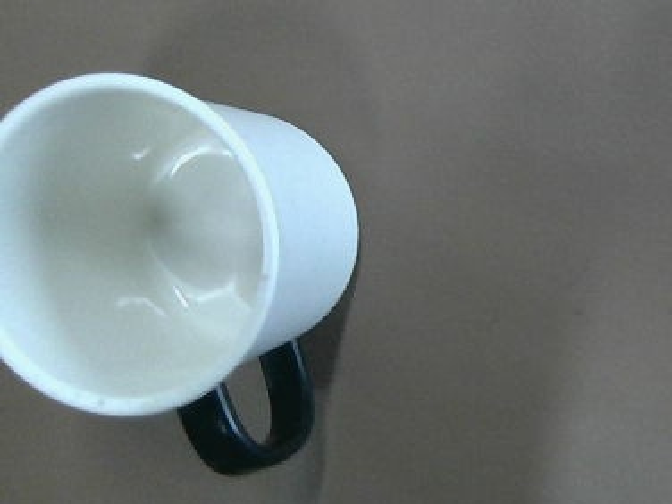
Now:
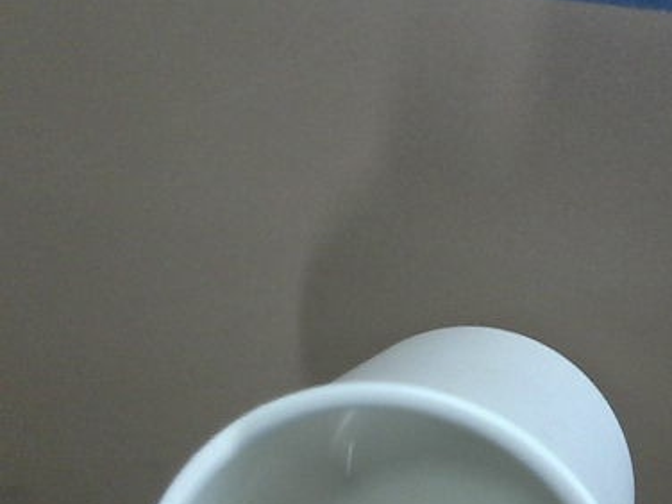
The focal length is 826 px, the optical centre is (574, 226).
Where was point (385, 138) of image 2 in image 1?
out of view
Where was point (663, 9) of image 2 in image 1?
out of view
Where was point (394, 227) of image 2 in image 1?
[210, 40]
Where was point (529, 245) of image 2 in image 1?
[307, 62]
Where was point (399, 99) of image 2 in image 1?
out of view
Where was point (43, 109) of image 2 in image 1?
out of view
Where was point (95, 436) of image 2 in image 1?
out of view
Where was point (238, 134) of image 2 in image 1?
out of view
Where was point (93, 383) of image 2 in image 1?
out of view
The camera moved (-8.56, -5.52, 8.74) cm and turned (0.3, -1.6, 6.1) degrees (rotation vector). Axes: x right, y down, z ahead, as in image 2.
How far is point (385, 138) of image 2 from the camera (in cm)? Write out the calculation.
Match in image 1: out of view, so can't triangulate
Depth ≈ 23.1 cm
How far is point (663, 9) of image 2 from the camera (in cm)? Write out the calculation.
Match in image 1: out of view, so can't triangulate
Depth ≈ 22.1 cm
